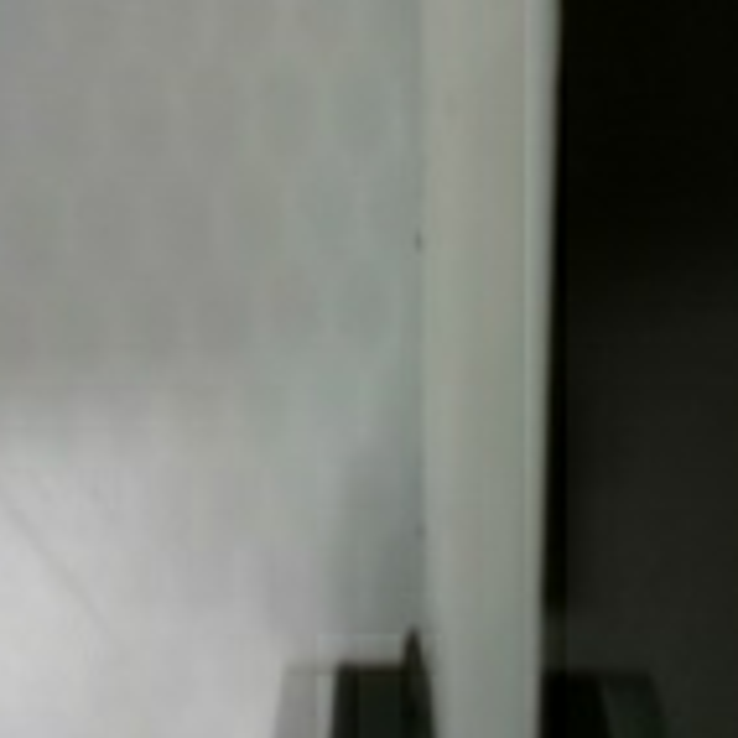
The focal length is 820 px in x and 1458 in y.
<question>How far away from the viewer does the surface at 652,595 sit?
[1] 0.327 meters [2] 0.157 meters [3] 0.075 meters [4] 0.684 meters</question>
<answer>3</answer>
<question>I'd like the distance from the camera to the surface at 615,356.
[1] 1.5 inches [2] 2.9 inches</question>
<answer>2</answer>
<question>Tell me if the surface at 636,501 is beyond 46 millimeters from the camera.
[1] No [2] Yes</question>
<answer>2</answer>
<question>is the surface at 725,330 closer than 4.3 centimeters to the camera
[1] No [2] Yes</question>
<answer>1</answer>
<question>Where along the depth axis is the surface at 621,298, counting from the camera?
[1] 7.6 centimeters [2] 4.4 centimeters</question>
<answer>1</answer>
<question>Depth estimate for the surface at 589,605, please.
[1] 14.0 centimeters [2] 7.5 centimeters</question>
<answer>2</answer>
